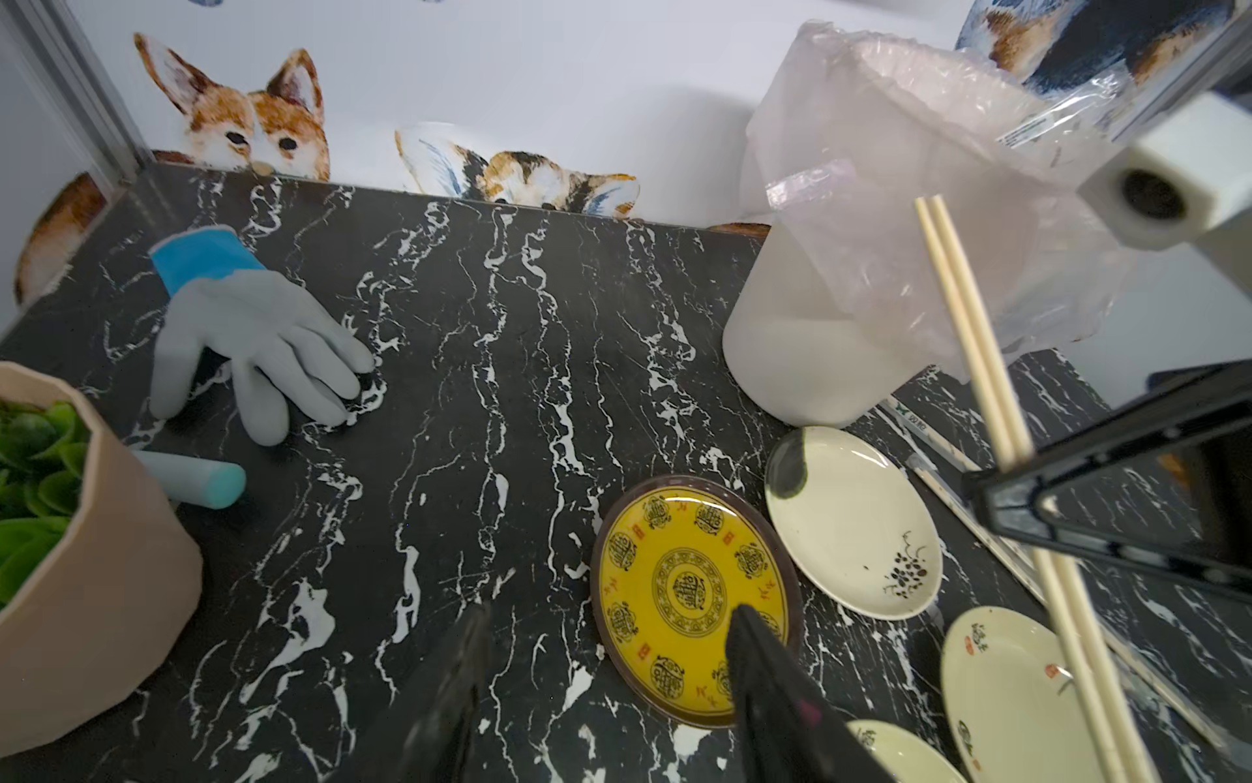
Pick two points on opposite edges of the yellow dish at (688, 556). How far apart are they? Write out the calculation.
Physical size ≈ 14.6 cm
Edge pixels: (621, 672), (760, 515)
Apparent size = √((760 − 621)² + (672 − 515)²) = 210 px
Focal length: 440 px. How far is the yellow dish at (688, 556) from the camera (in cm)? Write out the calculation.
Distance from the camera = focal length × physical size / apparent size = 440 × 14.6 / 210 = 30.6 cm
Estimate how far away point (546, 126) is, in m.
0.497
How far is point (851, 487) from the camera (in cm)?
38.5
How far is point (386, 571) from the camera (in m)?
0.276
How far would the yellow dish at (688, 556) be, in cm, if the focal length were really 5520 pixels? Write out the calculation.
Distance from the camera = focal length × physical size / apparent size = 5520 × 14.6 / 210 = 383.8 cm
